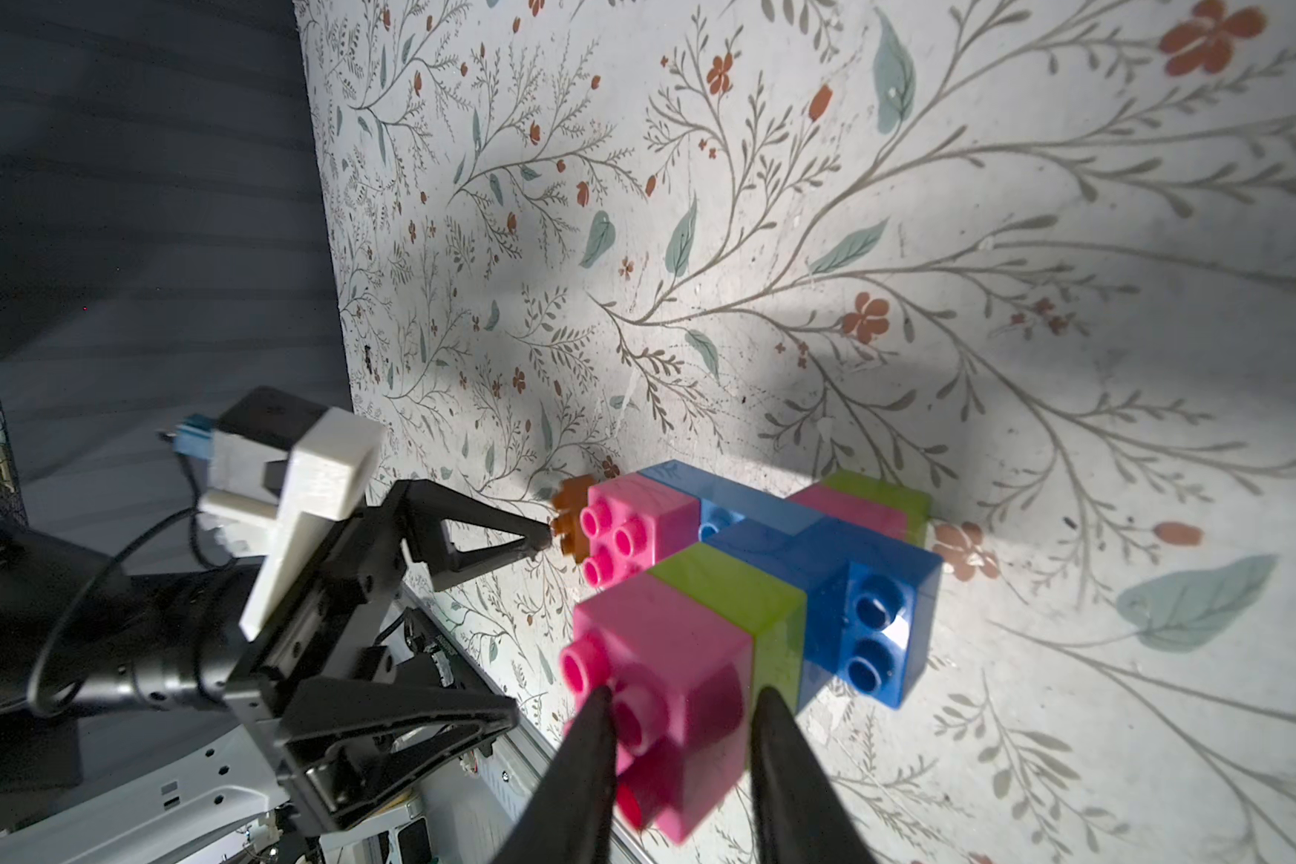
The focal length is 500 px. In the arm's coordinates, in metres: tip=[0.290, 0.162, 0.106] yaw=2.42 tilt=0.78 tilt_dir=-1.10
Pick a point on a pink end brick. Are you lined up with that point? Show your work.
Pink end brick: pixel (655, 644)
Where the gripper would land if lowered vertically: (695, 713)
Offset right in the image ≈ -0.004 m
Offset up in the image ≈ 0.015 m
Image right, in the arm's axes = (cos(yaw), sin(yaw)) = (cos(2.42), sin(2.42)) = (-0.751, 0.661)
Image up, in the arm's axes = (-sin(yaw), cos(yaw)) = (-0.661, -0.751)
Move = offset right * image right + offset up * image up = -0.004 * (-0.751, 0.661) + 0.015 * (-0.661, -0.751) = (-0.007, -0.014) m
Goal = tip + move = (0.290, 0.162) + (-0.007, -0.014) = (0.283, 0.148) m
Distance to move = sqrt((-0.007)^2 + (-0.014)^2) = 0.016 m
Lined up (within 0.02 m)? 0.016 < 0.02, so yes
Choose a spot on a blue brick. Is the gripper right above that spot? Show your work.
Blue brick: pixel (735, 502)
Where the gripper would land if lowered vertically: (695, 713)
Offset right in the image ≈ -0.032 m (measured parallel to the ground, though from here the point appears right of the landing spot)
Offset up in the image ≈ 0.020 m
Image right, in the arm's axes = (cos(yaw), sin(yaw)) = (cos(2.42), sin(2.42)) = (-0.751, 0.661)
Image up, in the arm's axes = (-sin(yaw), cos(yaw)) = (-0.661, -0.751)
Move = offset right * image right + offset up * image up = -0.032 * (-0.751, 0.661) + 0.020 * (-0.661, -0.751) = (0.011, -0.036) m
Goal = tip + move = (0.290, 0.162) + (0.011, -0.036) = (0.301, 0.126) m
Distance to move = sqrt(0.011^2 + (-0.036)^2) = 0.038 m
Lined up (within 0.02 m)? 0.038 >= 0.02, so no
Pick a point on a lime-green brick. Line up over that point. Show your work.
Lime-green brick: pixel (735, 588)
Where the gripper would land if lowered vertically: (695, 713)
Offset right in the image ≈ -0.004 m
Offset up in the image ≈ 0.017 m
Image right, in the arm's axes = (cos(yaw), sin(yaw)) = (cos(2.42), sin(2.42)) = (-0.751, 0.661)
Image up, in the arm's axes = (-sin(yaw), cos(yaw)) = (-0.661, -0.751)
Move = offset right * image right + offset up * image up = -0.004 * (-0.751, 0.661) + 0.017 * (-0.661, -0.751) = (-0.008, -0.015) m
Goal = tip + move = (0.290, 0.162) + (-0.008, -0.015) = (0.282, 0.147) m
Distance to move = sqrt((-0.008)^2 + (-0.015)^2) = 0.017 m
Lined up before moving (within 0.02 m)? 0.017 < 0.02, so yes
